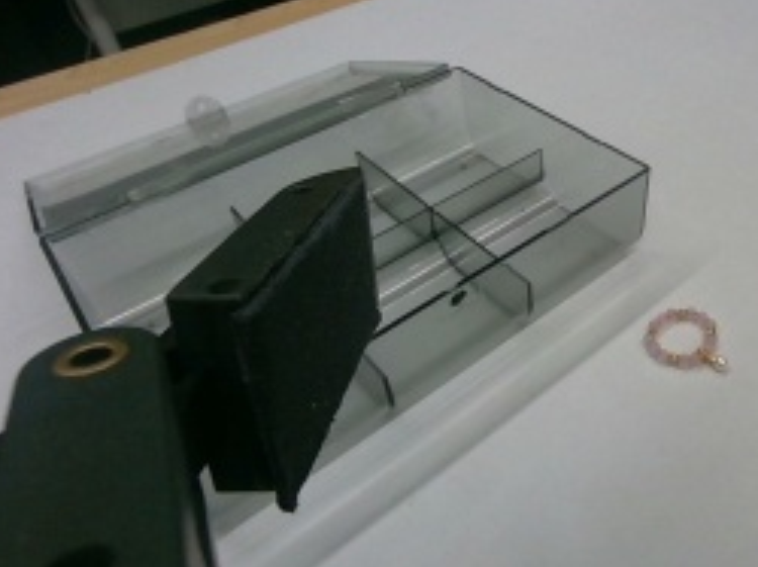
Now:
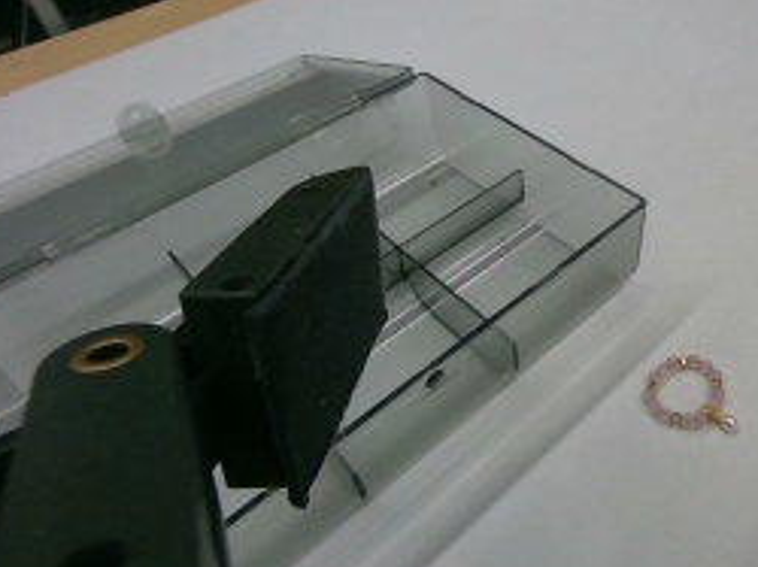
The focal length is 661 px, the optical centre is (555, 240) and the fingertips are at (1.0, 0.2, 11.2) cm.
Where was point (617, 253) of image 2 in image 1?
[622, 209]
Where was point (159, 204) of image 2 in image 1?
[225, 167]
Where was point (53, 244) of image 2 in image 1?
[137, 190]
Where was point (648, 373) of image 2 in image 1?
[650, 322]
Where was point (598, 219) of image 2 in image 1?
[606, 183]
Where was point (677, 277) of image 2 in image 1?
[682, 246]
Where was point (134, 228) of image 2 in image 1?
[205, 183]
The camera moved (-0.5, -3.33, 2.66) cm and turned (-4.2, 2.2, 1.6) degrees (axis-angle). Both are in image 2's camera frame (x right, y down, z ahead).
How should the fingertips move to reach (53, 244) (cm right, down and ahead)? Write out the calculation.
Match in image 1: (137, 190)
Lens distortion: small
With the camera's turn undone = (137, 190) rotated by (4.2, -2.2, -1.6) degrees = (95, 151)
Disparity in y = 151 − 244 = -93 px
Pixels from centre = 151 − 240 = -89 px
Depth = (focal length × move down − pixels from centre × move ahead) ÷ disparity = (661 × (-3.33) − (-89) × 2.66) ÷ (-93) = (-2201.13 − (-236.74)) ÷ (-93) = -1964.39 ÷ (-93) = 21.1 cm
Right of the camera ≈ -16.2 cm
Down from the camera ≈ 0.1 cm
Offset = (right, down, depth) − fingertips = (-16.2, 0.1, 21.1) − (1.0, 0.2, 11.2) = (-17.2, -0.1, 9.9) cm
Between the fingers? no
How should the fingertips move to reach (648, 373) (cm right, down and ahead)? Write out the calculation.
Match in image 1: (650, 322)
Lens distortion: small
With the camera's turn undone = (650, 322) rotated by (4.2, -2.2, -1.6) degrees = (625, 271)
Disparity in y = 271 − 373 = -102 px
Pixels from centre = 271 − 240 = 31 px
Depth = (focal length × move down − pixels from centre × move ahead) ÷ disparity = (661 × (-3.33) − 31 × 2.66) ÷ (-102) = (-2201.13 − 82.46) ÷ (-102) = -2283.59 ÷ (-102) = 22.4 cm
Right of the camera = (x − centre x) × depth ÷ focal length = (648 − 555) × 22.4 ÷ 661 = 3.2 cm
Down from the camera = (y − centre y) × depth ÷ focal length = (373 − 240) × 22.4 ÷ 661 = 4.5 cm
Offset = (right, down, depth) − fingertips = (3.2, 4.5, 22.4) − (1.0, 0.2, 11.2) = (2.2, 4.3, 11.2) cm
Between the fingers? no
